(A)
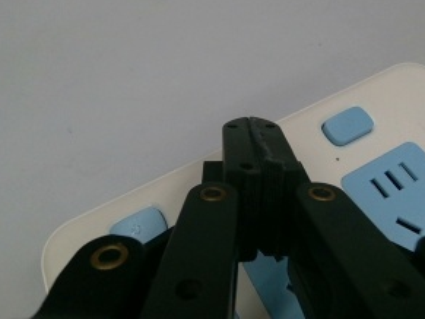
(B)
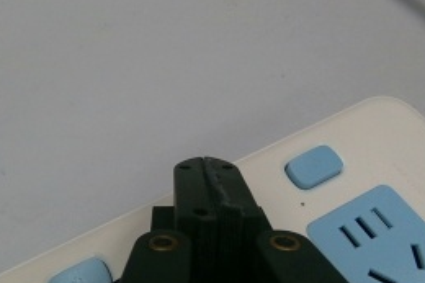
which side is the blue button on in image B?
Right.
